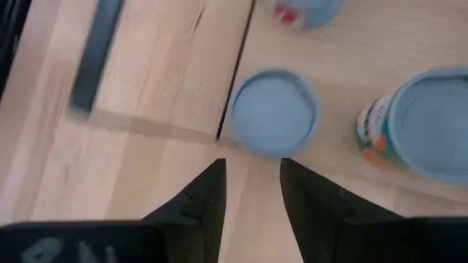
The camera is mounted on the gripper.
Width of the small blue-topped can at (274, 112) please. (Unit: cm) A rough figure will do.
6
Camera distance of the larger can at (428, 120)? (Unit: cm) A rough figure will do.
12
